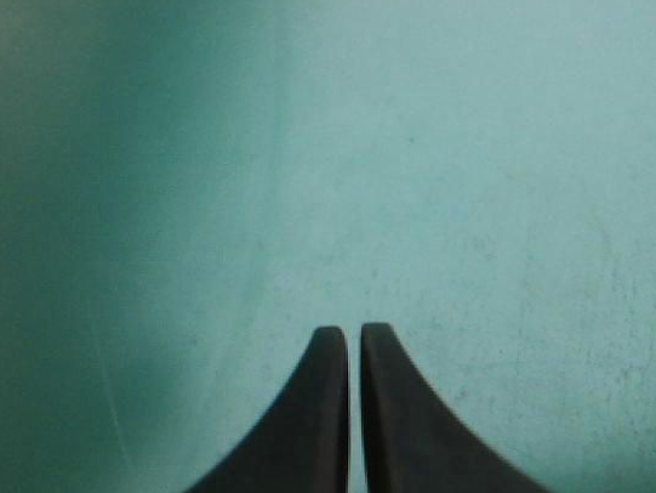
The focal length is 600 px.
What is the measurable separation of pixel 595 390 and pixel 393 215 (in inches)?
6.29

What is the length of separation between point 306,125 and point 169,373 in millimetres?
145

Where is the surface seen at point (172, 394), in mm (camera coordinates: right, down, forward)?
(-68, 64, 270)

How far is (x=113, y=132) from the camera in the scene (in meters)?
0.286

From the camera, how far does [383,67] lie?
1.158 ft

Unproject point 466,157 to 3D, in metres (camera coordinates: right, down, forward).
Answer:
(0.084, -0.054, 0.360)

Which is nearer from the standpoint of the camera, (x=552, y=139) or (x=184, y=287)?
(x=184, y=287)

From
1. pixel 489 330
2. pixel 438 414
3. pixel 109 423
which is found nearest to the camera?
pixel 438 414

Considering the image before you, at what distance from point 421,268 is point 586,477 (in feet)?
0.486

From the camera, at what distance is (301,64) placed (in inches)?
13.11

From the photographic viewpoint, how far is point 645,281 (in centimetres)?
39.0

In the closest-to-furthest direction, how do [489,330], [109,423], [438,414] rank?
[438,414]
[109,423]
[489,330]

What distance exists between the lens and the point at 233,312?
288 mm

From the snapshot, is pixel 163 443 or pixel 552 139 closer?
pixel 163 443

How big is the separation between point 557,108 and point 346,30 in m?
0.156

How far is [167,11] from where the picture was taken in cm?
31.1

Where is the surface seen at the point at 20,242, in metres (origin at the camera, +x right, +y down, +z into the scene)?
(-0.131, -0.002, 0.262)

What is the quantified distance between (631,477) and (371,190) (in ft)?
0.733

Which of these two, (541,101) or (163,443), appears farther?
(541,101)

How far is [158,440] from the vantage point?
0.264 meters

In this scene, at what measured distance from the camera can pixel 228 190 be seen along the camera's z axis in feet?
0.985

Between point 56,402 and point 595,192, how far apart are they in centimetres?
33.4

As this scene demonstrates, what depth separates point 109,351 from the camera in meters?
0.264
